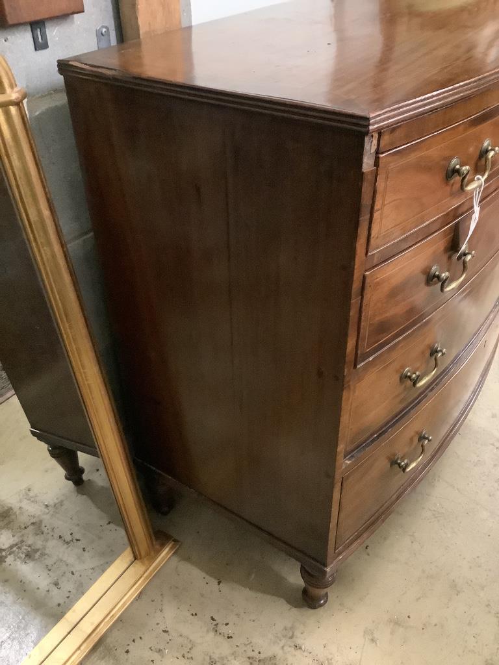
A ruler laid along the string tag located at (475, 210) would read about twelve centimetres.
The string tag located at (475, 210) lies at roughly one hundred nineteen centimetres from the camera.
